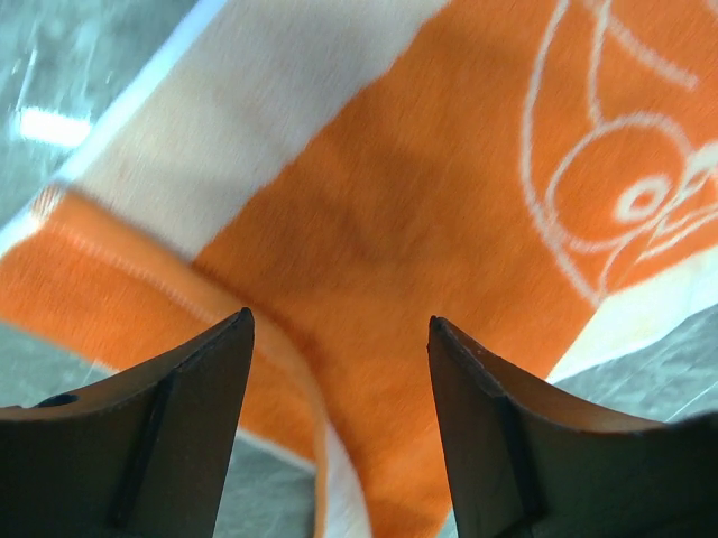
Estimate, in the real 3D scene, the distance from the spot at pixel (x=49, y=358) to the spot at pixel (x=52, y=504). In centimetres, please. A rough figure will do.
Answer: ~15 cm
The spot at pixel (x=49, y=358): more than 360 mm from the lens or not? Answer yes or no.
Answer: No
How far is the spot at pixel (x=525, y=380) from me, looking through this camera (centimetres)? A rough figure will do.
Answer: ~9 cm
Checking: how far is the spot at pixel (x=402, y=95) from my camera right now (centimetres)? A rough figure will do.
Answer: ~16 cm
